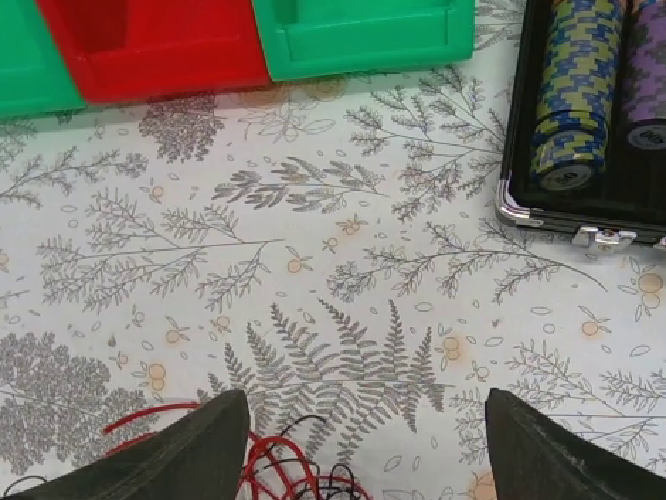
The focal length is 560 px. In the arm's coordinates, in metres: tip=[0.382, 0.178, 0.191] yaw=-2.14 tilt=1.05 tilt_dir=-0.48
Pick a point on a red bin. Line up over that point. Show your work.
Red bin: pixel (125, 33)
Where the gripper would land: (414, 417)
Offset right in the picture ≈ -0.192 m
Offset up in the picture ≈ 0.259 m
Picture right, in the arm's axes = (cos(yaw), sin(yaw)) = (cos(-2.14), sin(-2.14)) = (-0.539, -0.842)
Picture up, in the arm's axes = (-sin(yaw), cos(yaw)) = (0.842, -0.539)
Move = offset right × picture right + offset up × picture up = -0.192 × (-0.539, -0.842) + 0.259 × (0.842, -0.539) = (0.322, 0.022) m
Target = tip + move = (0.382, 0.178) + (0.322, 0.022) = (0.704, 0.200) m
Length of the move = √(0.322² + 0.022²) = 0.323 m
Lined up before moving (within 0.02 m)? 0.323 ≥ 0.02, so no
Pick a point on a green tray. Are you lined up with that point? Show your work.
Green tray: pixel (318, 30)
Where the gripper would land: (414, 417)
Offset right in the picture ≈ -0.046 m
Offset up in the picture ≈ 0.214 m
Picture right, in the arm's axes = (cos(yaw), sin(yaw)) = (cos(-2.14), sin(-2.14)) = (-0.539, -0.842)
Picture up, in the arm's axes = (-sin(yaw), cos(yaw)) = (0.842, -0.539)
Move = offset right × picture right + offset up × picture up = -0.046 × (-0.539, -0.842) + 0.214 × (0.842, -0.539) = (0.205, -0.077) m
Target = tip + move = (0.382, 0.178) + (0.205, -0.077) = (0.587, 0.101) m
Length of the move = √(0.205² + (-0.077)²) = 0.219 m
Lined up (within 0.02 m)? 0.219 ≥ 0.02, so no
